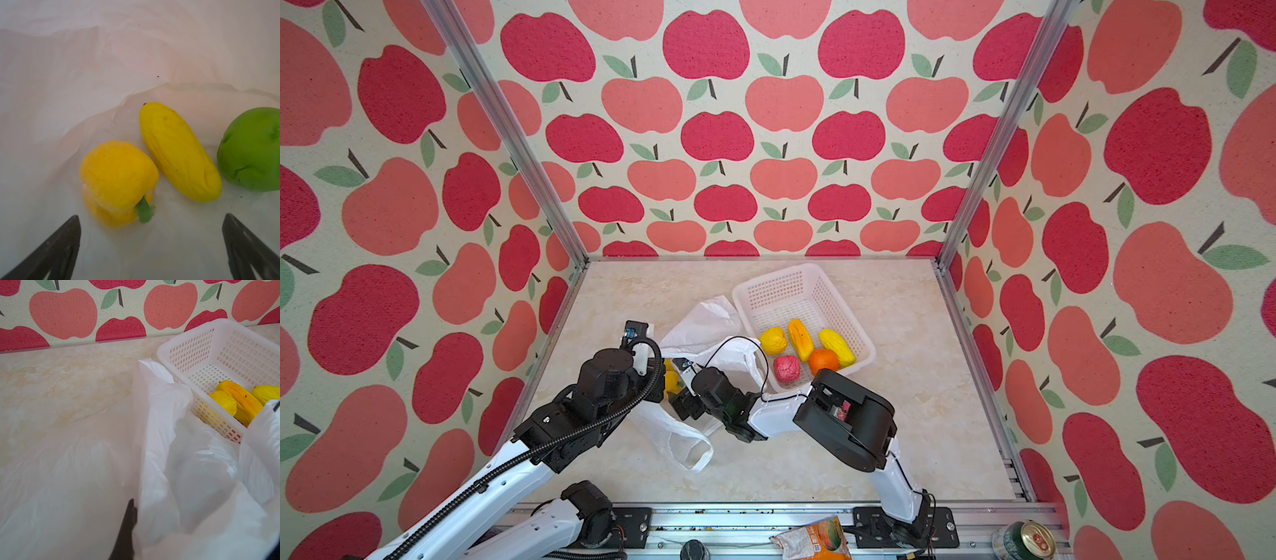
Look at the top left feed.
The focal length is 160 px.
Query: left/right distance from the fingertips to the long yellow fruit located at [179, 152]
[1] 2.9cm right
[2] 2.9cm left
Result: [1] 2.9cm right
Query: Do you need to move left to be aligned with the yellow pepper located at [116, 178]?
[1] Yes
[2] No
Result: [1] Yes
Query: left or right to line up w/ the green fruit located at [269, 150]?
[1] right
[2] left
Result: [1] right
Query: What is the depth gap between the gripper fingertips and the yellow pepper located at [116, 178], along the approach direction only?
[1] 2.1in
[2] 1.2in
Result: [2] 1.2in
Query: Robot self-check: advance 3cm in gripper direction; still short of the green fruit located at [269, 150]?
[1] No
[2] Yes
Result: [2] Yes
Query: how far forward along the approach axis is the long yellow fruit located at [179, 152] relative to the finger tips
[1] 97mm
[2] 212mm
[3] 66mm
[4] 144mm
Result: [3] 66mm
